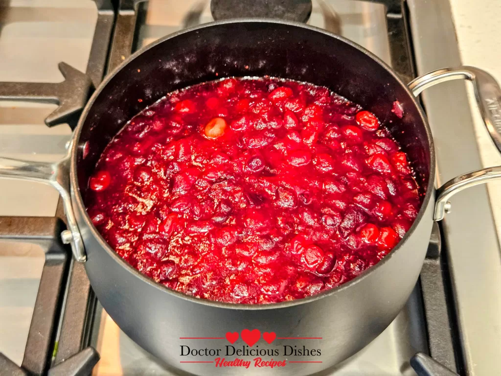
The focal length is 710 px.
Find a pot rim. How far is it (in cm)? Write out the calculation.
Location: (247, 306)
Edges: (69, 173), (433, 176)
Apparent span = √((433 − 69)² + (176 − 173)²) = 364 px
Real span ≈ 22.0 cm
Depth = focal length × real span ÷ apparent span = 710 × 22.0 ÷ 364 = 42.9 cm
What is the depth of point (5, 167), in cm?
43.0
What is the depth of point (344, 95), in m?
0.588
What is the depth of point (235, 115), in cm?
57.2
